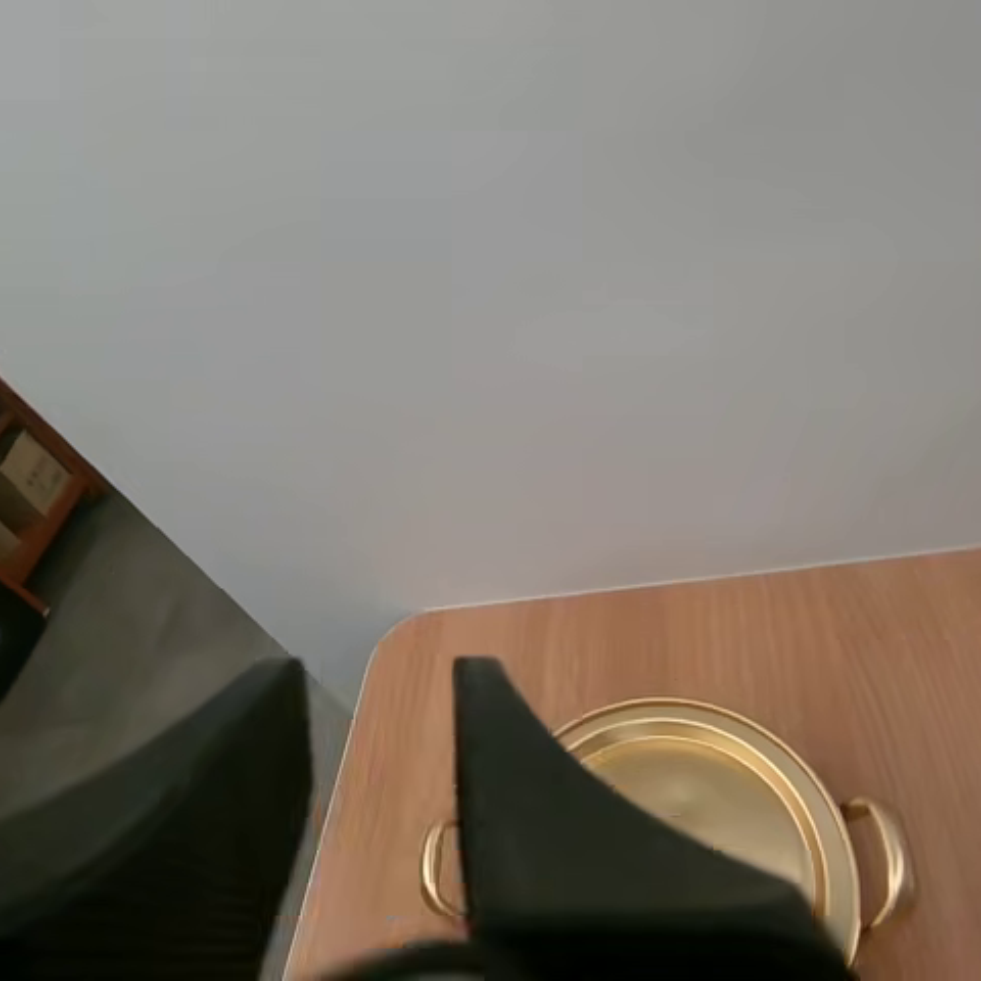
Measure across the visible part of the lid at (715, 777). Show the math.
Actual size: about 13.5 cm
Endpoints: (617, 705), (857, 882)
Size in the image = sqrt((857 - 617)^2 + (882 - 705)^2) = 298 px
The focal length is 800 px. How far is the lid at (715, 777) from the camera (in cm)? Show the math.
Depth = focal length * actual size / size in the image = 800 * 13.5 / 298 = 36.2 cm
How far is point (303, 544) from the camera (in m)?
0.577
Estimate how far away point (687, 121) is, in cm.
32.0
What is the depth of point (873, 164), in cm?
32.2
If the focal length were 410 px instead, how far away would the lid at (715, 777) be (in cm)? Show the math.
Depth = focal length * actual size / size in the image = 410 * 13.5 / 298 = 18.6 cm
